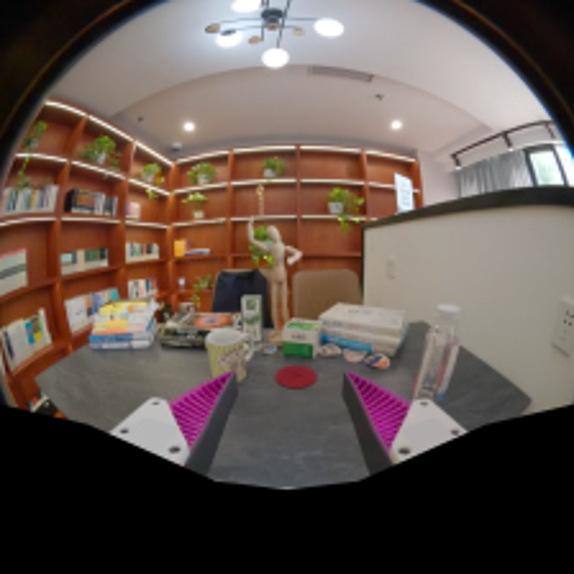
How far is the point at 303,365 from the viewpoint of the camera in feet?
1.638

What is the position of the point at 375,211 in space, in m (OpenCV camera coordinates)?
(1.071, -0.916, 2.508)

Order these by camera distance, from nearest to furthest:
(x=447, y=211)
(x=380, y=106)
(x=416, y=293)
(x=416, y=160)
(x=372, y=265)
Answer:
(x=447, y=211) → (x=416, y=293) → (x=372, y=265) → (x=380, y=106) → (x=416, y=160)

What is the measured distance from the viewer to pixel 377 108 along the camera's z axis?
1.537m

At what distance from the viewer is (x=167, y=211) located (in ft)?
7.851

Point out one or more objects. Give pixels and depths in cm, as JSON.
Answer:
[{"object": "grey tabletop", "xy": [116, 385], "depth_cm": 33.7}]

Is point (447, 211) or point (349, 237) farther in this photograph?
point (349, 237)

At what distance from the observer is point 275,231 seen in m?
0.578

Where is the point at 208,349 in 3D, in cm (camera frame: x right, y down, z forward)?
(-15.8, 12.7, 41.3)

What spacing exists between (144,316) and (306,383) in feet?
1.732

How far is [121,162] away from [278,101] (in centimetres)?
165.5

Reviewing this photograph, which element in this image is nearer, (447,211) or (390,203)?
(447,211)

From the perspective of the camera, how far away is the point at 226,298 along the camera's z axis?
3.979ft

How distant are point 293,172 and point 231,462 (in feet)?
9.111

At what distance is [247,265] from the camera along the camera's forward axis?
104.96 inches

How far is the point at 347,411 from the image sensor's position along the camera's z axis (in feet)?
1.080

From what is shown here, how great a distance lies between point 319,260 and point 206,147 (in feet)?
6.698

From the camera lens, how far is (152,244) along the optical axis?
225.2 centimetres
